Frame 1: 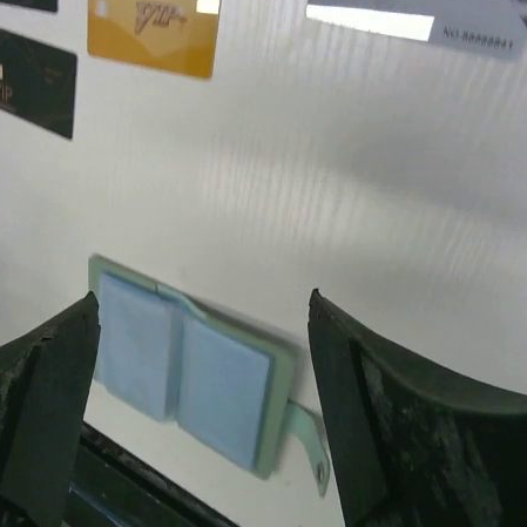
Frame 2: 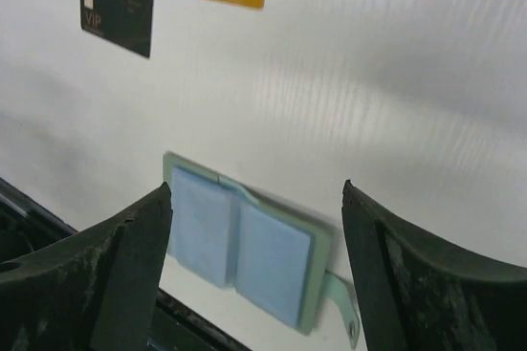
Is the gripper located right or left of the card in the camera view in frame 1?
Right.
